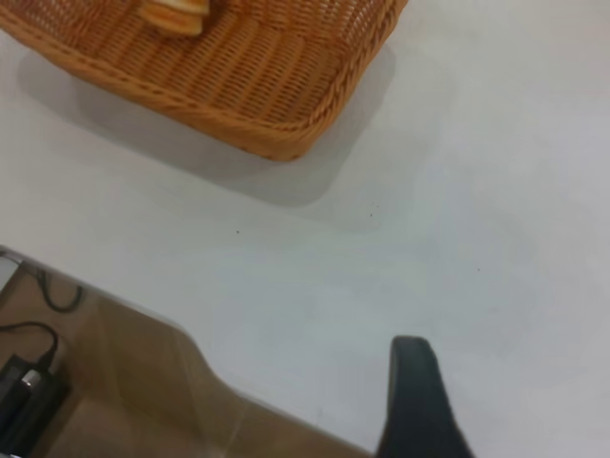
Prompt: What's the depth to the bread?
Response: 19.0 in

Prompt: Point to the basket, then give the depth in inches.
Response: column 257, row 76, 19.8 in

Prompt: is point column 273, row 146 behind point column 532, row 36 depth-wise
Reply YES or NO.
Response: NO

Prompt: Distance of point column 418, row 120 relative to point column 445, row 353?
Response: 7.9 in

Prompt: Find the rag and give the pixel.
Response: I can't see the rag here.

